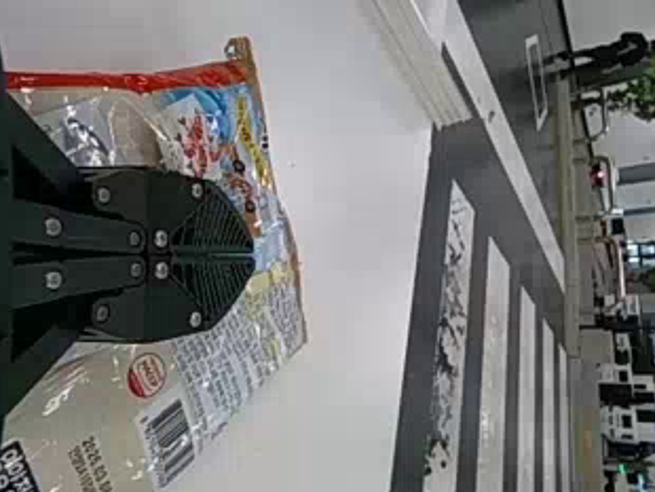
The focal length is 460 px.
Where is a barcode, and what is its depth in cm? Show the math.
Location: (170, 427)
Endpoints: (164, 409), (177, 473)
Apparent size = √((177 − 164)² + (473 − 409)²) = 65 px
Actual size ≈ 3.3 cm
Distance = focal length × actual size ÷ apparent size = 460 × 3.3 ÷ 65 = 23.4 cm
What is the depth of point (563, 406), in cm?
529.5
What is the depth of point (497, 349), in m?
3.264
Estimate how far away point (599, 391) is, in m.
7.982
